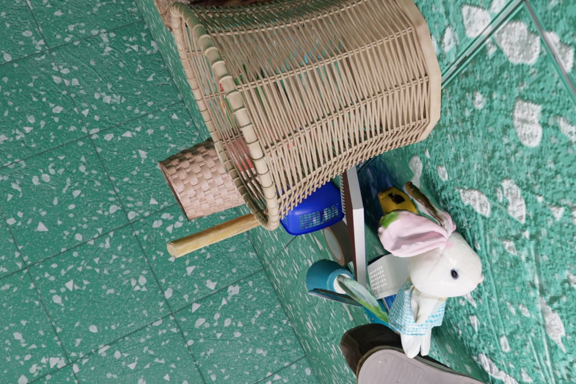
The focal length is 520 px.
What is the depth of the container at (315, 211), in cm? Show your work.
Opposite edges: (287, 232), (339, 190)
True size ≈ 12.1 cm
Size in pixels = √((339 - 287)² + (232 - 190)²) = 67 px
Distance = focal length · true size / size in pixels = 520 · 12.1 / 67 = 93.9 cm
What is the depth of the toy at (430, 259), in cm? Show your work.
Opposite edges: (410, 182), (410, 358)
True size ≈ 19.6 cm
Size in pixels = 358 - 182 = 176 px
Distance = focal length · true size / size in pixels = 520 · 19.6 / 176 = 57.9 cm
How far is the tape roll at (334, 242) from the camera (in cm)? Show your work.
Opposite edges: (333, 224), (348, 262)
True size ≈ 8.1 cm
Size in pixels = √((348 - 333)² + (262 - 224)²) = 41 px
Distance = focal length · true size / size in pixels = 520 · 8.1 / 41 = 102.7 cm
